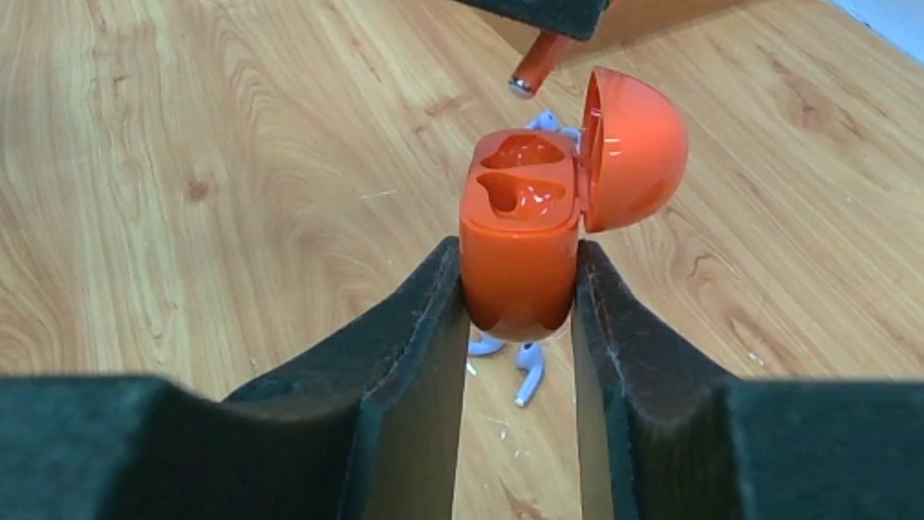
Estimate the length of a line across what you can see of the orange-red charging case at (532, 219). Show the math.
Actual size ≈ 4.8 cm
Opposite edges: (465, 298), (647, 85)
Size in the image = √((647 - 465)² + (298 - 85)²) = 280 px
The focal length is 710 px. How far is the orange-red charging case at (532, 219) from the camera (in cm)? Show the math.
Depth = focal length · actual size / size in the image = 710 · 4.8 / 280 = 12.2 cm
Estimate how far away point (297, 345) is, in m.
0.351
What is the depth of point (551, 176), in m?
0.125
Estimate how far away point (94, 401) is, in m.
0.034
